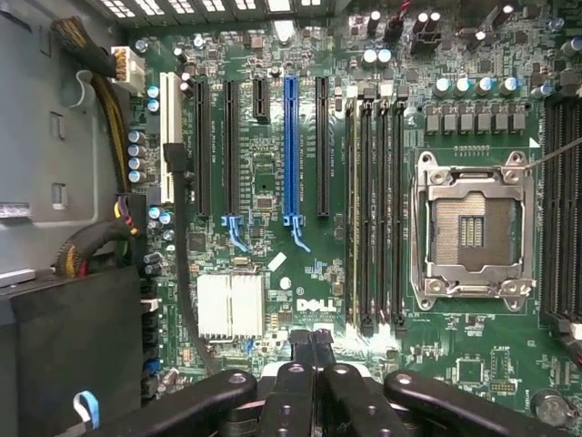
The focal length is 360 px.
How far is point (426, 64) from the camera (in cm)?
23.0
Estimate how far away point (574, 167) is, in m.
0.220
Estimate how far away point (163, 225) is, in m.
0.250
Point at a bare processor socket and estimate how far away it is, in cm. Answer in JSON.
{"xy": [470, 228], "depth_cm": 22.8}
